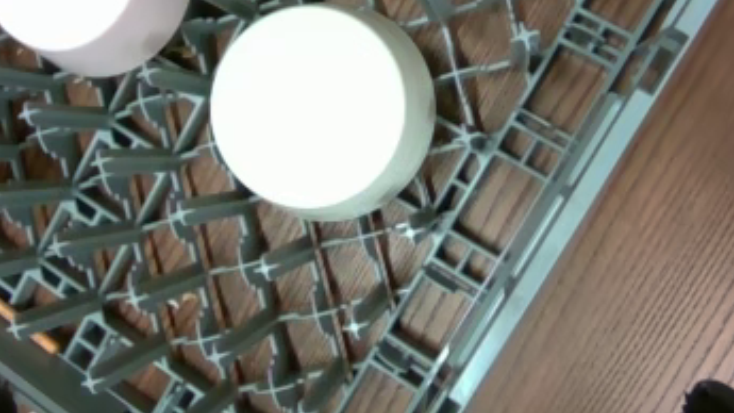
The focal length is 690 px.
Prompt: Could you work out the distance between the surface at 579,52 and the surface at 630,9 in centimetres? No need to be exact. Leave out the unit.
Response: 4

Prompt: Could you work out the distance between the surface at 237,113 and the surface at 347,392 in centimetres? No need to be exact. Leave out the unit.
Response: 19

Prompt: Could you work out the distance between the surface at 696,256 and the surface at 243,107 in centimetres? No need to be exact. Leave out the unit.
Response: 26

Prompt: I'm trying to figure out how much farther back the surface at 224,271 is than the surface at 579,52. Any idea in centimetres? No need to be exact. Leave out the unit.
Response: 6

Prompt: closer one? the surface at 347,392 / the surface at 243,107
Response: surface at 243,107

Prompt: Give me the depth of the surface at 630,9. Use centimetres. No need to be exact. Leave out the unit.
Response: 38

